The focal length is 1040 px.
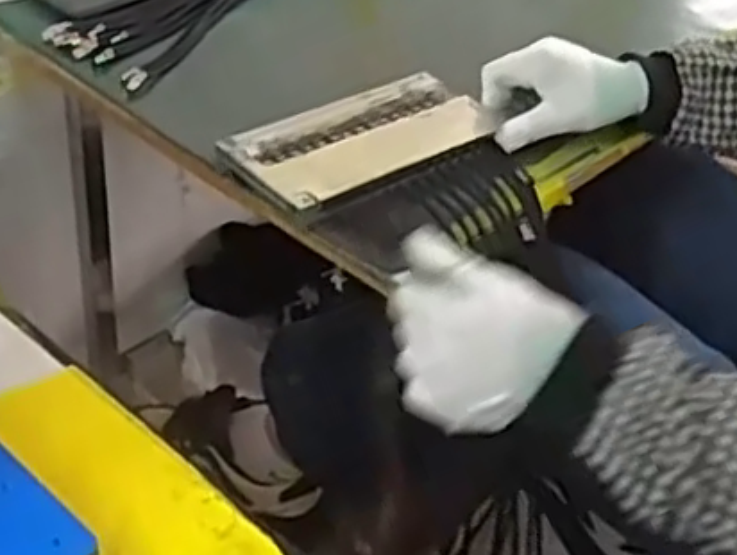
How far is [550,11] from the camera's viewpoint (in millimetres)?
1339

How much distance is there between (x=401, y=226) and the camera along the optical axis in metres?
0.676

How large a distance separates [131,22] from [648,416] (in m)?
0.543

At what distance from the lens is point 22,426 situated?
0.603m

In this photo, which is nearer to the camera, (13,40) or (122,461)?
(122,461)

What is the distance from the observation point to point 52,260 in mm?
1029

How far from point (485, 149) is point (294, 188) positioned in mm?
146

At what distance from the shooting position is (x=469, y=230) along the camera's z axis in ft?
2.253

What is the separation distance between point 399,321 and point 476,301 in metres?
0.048

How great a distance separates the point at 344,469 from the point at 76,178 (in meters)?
0.377

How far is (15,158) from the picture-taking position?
36.41 inches

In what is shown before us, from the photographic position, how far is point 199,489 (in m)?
0.578

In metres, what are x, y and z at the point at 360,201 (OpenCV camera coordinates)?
(-0.006, -0.051, 0.688)

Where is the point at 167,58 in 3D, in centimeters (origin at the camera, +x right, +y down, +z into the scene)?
(-16.9, -18.3, 84.8)

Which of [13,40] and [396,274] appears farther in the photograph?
[13,40]

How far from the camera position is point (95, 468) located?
585 mm

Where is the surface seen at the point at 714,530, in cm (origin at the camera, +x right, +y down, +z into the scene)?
(16.8, 12.3, 54.2)

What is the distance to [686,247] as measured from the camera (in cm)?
83.7

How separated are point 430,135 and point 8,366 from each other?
12.94 inches

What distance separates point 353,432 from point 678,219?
0.361 metres
